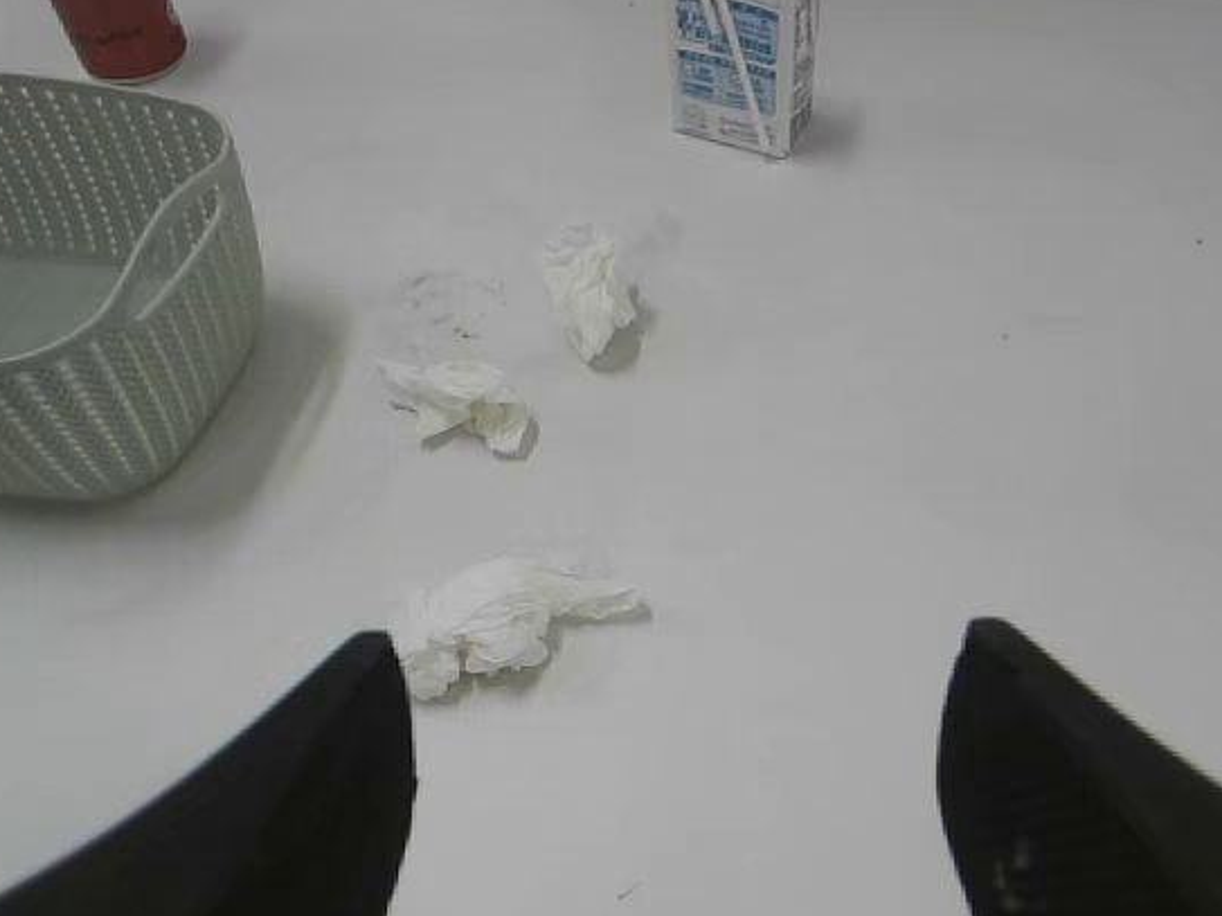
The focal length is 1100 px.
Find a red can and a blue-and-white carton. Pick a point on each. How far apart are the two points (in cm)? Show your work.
Red can: at (115, 25), depth ~ 57.4 cm
Blue-and-white carton: at (757, 66), depth ~ 50.3 cm
Difference in the image plane ~ 33.0 cm
Depth difference = 57.4 - 50.3 = 7.1 cm
Total distance = sqrt(difference in the image plane**2 + depth difference**2) = sqrt(33.0**2 + 7.1**2) = 33.8 cm
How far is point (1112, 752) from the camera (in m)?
0.09
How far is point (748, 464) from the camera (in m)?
0.42
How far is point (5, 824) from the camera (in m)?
0.34
